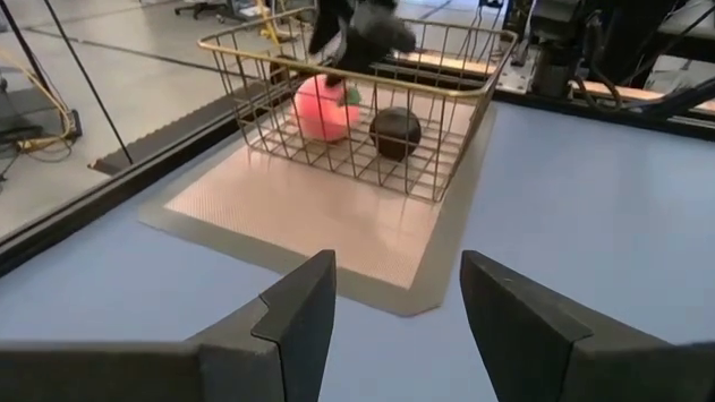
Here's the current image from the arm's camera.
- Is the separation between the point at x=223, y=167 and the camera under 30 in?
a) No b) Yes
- b)
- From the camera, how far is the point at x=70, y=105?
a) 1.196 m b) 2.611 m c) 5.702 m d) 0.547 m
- b)
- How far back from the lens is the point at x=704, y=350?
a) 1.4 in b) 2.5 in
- a)
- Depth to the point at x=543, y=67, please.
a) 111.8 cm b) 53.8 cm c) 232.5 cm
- b)
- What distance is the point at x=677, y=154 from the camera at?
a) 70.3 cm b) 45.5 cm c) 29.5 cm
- b)
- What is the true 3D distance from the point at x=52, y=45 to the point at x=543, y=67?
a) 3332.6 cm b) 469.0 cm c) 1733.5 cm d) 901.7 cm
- b)
